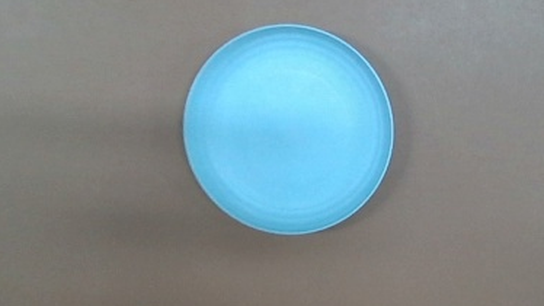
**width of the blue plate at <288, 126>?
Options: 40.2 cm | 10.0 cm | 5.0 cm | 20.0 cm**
20.0 cm

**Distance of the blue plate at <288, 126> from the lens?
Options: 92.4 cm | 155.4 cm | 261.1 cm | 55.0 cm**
55.0 cm

